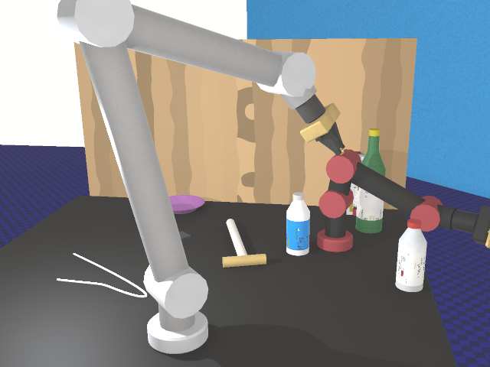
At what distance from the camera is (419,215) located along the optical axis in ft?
4.501

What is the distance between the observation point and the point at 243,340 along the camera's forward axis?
3.413 ft

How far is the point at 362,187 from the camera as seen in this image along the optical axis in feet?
4.549

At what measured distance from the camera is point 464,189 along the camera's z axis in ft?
14.882

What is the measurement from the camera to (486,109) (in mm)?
4245

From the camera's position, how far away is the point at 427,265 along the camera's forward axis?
319.6cm

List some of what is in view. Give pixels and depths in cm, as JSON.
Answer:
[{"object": "bottle", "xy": [298, 226], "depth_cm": 138.7}]

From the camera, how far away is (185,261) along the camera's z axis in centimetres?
99.1

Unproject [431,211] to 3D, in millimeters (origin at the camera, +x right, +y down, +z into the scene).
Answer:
(475, 71, 1356)

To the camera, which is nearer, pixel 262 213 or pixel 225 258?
pixel 225 258

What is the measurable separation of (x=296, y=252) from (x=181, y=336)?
0.496 m

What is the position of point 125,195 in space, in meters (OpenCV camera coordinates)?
(-0.450, 0.045, 2.012)

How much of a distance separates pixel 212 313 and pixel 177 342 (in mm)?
162

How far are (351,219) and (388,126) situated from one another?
13.85 inches

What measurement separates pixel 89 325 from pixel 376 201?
852 mm

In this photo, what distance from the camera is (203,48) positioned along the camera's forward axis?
92.8 centimetres

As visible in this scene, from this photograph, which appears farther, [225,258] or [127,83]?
[225,258]

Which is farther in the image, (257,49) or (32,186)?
(32,186)
